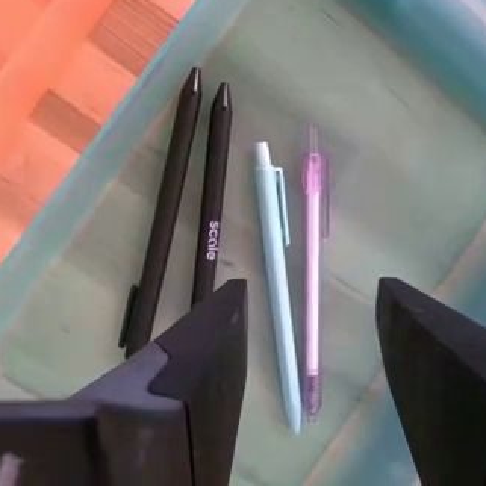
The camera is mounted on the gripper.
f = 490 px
Keeping the thin purple pen at (315, 162) visible while masking the long dark pen at (144, 294), from which side of the image should a card slide in: left or right?
a) left b) right
Answer:
a)
Which direction, right or left, would the long dark pen at (144, 294) need to go to end up on the other side of the thin purple pen at (315, 162) as seen by the camera?
a) left b) right
Answer:
b)
